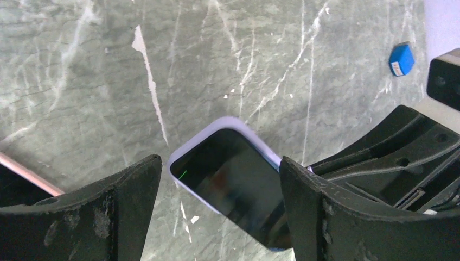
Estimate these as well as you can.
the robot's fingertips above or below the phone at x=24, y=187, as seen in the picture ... Above.
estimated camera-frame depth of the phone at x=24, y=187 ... 5.7 in.
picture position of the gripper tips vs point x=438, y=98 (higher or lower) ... Lower.
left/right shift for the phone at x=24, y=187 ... 4.8 in to the left.
